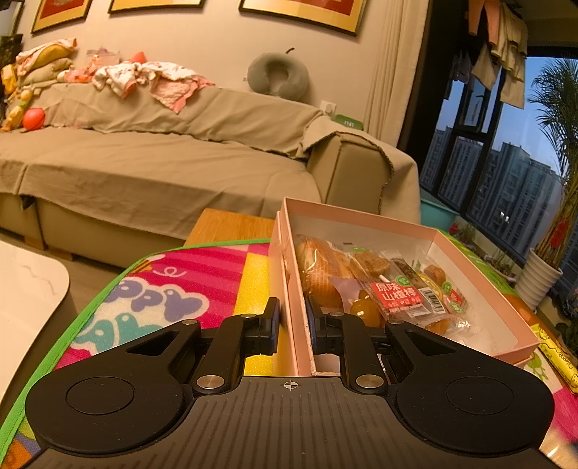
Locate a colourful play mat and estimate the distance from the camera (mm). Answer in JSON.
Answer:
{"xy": [173, 289], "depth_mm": 203}

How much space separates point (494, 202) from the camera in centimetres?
221.0

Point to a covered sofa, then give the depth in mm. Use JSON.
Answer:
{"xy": [152, 159], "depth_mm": 780}

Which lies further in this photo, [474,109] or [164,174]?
[474,109]

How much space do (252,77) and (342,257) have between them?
133.4 centimetres

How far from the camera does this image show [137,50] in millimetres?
1147

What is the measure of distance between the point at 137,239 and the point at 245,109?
805mm

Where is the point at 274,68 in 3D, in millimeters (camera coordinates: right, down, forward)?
(-86, -916, 1247)

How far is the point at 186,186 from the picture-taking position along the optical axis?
2.345ft

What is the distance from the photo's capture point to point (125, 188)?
27.60 inches

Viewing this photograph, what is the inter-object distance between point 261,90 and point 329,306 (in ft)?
4.46

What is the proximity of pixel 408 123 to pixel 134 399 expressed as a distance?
121.9 cm

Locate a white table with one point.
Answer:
(25, 289)

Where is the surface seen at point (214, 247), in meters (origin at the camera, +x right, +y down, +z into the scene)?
(-0.081, 0.010, 0.281)

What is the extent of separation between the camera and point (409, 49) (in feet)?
2.89

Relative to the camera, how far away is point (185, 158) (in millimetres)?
819

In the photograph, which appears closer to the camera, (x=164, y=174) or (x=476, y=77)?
(x=164, y=174)

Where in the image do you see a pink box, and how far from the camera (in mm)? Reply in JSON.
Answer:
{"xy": [482, 293], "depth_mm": 195}

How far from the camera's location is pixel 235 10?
1113mm

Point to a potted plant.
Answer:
[538, 278]

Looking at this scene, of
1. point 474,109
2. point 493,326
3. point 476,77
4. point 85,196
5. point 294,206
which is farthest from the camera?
point 474,109

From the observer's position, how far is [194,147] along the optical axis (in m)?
0.95
